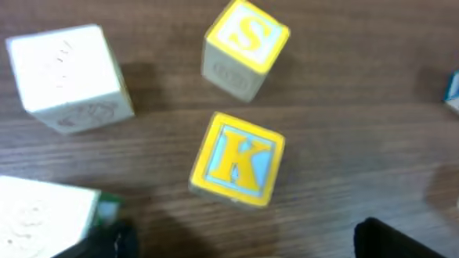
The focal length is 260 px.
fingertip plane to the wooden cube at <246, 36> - 2 inches
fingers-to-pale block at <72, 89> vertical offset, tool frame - 2 inches up
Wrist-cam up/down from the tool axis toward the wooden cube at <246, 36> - up
